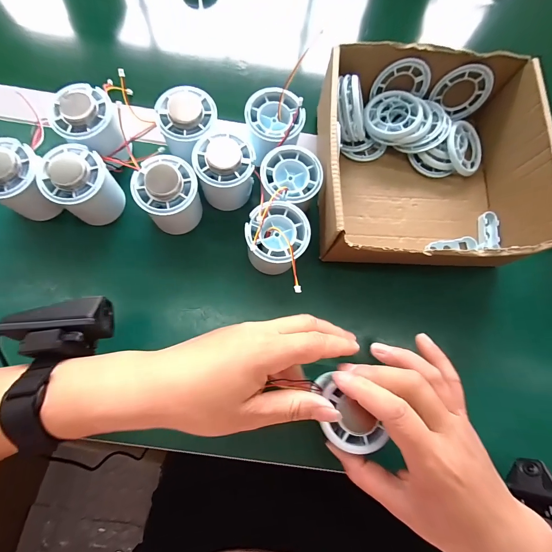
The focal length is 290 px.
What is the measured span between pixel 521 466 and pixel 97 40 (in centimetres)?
135.7

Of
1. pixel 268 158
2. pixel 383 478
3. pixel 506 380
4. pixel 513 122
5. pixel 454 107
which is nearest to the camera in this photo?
pixel 383 478

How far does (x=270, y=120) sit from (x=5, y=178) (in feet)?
0.77

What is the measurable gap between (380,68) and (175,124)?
0.691ft

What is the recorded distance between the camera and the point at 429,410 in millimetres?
188

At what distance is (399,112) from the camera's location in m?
0.34

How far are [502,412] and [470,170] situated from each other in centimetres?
32.5

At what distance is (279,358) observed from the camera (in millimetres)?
189

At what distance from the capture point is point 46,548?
0.74 m

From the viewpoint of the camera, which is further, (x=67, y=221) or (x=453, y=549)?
(x=67, y=221)

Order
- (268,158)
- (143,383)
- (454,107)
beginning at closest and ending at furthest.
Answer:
(143,383)
(268,158)
(454,107)

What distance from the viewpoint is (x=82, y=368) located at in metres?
0.19

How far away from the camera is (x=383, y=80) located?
31.9cm

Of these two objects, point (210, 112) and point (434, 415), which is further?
point (210, 112)

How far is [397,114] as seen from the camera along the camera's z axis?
1.116ft

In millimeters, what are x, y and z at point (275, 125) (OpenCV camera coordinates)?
(-2, -142, 288)

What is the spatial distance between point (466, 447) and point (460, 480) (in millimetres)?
21

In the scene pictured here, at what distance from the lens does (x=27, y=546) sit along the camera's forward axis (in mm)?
742

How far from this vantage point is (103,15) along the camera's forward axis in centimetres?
89.7

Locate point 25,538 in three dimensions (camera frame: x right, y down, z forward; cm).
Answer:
(-70.6, 74.0, 74.9)

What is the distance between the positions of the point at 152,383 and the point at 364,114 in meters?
0.33

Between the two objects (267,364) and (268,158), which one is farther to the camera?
(268,158)

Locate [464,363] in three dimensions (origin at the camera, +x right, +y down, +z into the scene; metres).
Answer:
(0.286, 0.135, 0.458)
